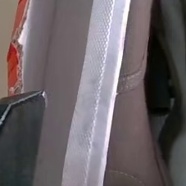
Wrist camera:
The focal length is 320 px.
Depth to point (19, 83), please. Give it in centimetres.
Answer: 11.6cm
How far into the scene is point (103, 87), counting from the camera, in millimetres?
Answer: 116mm
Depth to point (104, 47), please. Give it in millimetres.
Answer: 123mm
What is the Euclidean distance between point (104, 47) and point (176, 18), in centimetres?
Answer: 9.7cm
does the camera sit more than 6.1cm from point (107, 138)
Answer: yes
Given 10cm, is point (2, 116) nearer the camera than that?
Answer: yes
